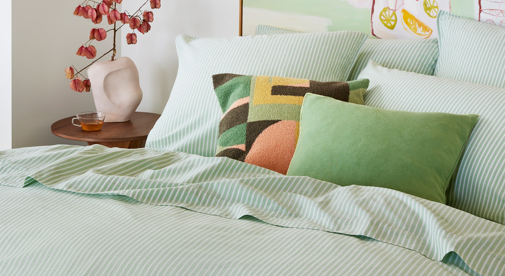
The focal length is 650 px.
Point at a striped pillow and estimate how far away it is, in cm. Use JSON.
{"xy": [242, 59], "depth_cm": 195.1}
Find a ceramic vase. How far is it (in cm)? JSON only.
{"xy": [115, 88], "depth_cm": 240.8}
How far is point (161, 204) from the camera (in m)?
1.427
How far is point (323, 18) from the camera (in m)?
2.310
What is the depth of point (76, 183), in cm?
148.2
